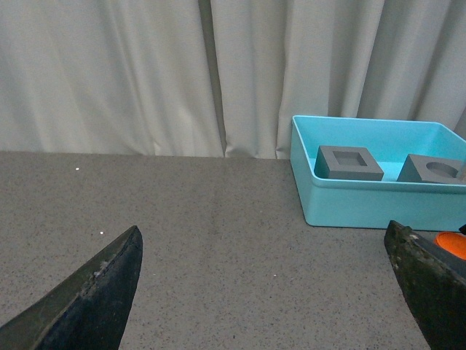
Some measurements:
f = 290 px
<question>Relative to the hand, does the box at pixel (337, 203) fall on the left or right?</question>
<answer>Right.</answer>
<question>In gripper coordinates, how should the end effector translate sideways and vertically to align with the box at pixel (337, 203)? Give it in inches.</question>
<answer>Right 6 in / down 8 in.</answer>
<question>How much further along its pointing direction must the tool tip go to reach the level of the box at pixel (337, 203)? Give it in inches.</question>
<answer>12 in.</answer>
